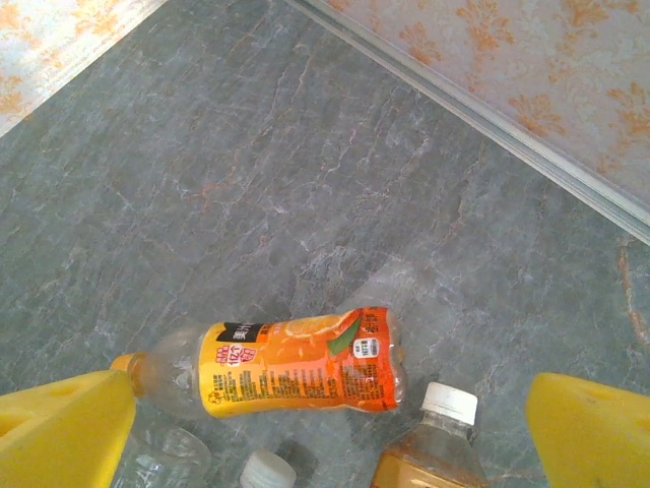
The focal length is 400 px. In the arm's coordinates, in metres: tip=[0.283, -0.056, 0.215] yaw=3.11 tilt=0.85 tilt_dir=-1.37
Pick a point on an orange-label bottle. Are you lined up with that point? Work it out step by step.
Orange-label bottle: pixel (326, 361)
Where the gripper would land if lowered vertically: (394, 392)
Gap right in the picture ~ -0.038 m
Gap up in the picture ~ 0.017 m
Picture right, in the arm's axes = (cos(yaw), sin(yaw)) = (cos(3.11), sin(3.11)) = (-1.000, 0.032)
Picture up, in the arm's axes = (-sin(yaw), cos(yaw)) = (-0.032, -1.000)
Move = gap right * picture right + gap up * picture up = -0.038 * (-1.000, 0.032) + 0.017 * (-0.032, -1.000) = (0.037, -0.018) m
Goal = tip + move = (0.283, -0.056) + (0.037, -0.018) = (0.320, -0.074) m
Length of the move = sqrt(0.037**2 + (-0.018)**2) = 0.041 m
Lined up (within 0.02 m)? 0.041 >= 0.02, so no
